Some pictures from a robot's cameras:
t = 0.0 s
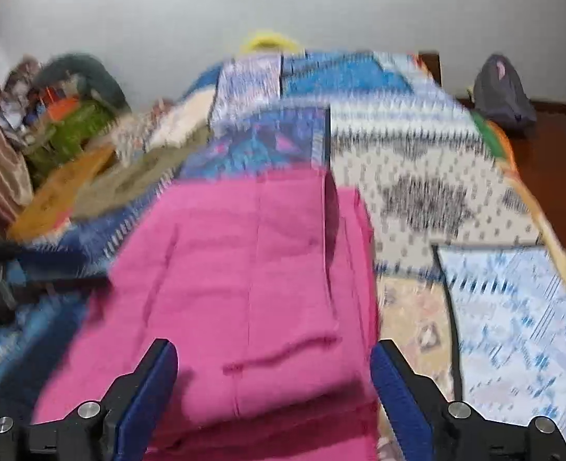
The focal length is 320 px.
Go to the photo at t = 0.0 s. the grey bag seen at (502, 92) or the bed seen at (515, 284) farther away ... grey bag
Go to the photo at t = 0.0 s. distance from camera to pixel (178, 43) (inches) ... 56.6
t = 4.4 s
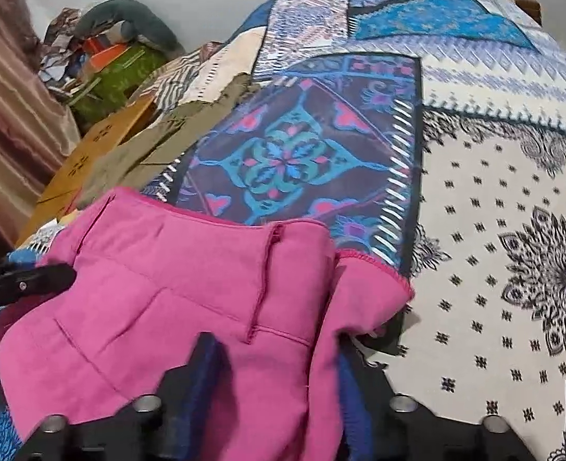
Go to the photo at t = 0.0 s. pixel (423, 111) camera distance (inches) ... 17.1
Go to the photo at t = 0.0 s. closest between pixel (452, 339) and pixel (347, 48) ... pixel (452, 339)
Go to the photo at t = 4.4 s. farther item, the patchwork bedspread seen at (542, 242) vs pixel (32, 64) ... pixel (32, 64)
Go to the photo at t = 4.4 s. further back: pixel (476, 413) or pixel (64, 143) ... pixel (64, 143)
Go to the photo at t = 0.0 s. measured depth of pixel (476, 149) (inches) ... 14.6
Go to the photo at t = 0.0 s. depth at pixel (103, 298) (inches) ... 6.9
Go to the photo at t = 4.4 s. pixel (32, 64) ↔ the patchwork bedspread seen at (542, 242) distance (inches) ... 89.3
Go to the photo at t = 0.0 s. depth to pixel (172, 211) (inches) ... 8.6
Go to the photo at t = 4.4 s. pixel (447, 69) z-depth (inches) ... 9.7
